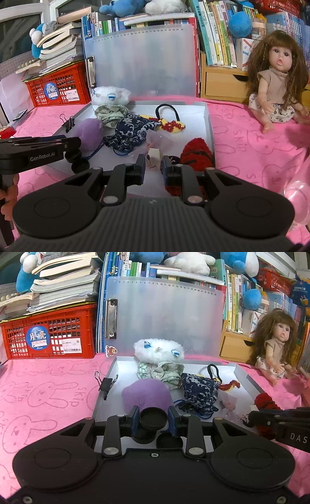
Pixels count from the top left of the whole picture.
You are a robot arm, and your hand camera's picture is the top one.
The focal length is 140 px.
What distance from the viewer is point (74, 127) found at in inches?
11.95

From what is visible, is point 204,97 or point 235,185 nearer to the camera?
point 235,185

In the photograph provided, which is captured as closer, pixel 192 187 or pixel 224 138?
pixel 192 187

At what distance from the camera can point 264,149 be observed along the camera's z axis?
8.10 inches

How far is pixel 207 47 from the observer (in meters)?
0.36

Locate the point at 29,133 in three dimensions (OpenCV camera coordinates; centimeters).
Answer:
(-39.6, 3.2, 33.4)

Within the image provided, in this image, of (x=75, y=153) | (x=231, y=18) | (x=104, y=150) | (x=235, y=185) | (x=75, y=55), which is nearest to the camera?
(x=235, y=185)

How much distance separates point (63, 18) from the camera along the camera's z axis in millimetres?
343

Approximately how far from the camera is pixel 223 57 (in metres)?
0.38

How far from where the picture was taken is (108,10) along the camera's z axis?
34.7 centimetres

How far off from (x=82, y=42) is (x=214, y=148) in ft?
1.54

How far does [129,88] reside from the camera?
1.359ft

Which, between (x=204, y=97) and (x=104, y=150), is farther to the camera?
(x=204, y=97)

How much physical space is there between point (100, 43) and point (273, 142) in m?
0.50

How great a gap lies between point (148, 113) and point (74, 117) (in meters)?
0.18

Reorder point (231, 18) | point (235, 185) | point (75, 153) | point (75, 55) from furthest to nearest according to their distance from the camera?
point (75, 55), point (231, 18), point (75, 153), point (235, 185)

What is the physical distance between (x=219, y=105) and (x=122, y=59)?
295 mm

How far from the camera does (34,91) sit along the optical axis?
1.640ft

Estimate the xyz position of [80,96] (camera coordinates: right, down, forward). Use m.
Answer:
(-0.256, -0.095, 0.454)

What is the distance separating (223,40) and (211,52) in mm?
63

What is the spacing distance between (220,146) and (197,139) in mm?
77

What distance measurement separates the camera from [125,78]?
402 millimetres

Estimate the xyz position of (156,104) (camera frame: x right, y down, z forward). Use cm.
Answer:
(0.6, -4.5, 33.5)
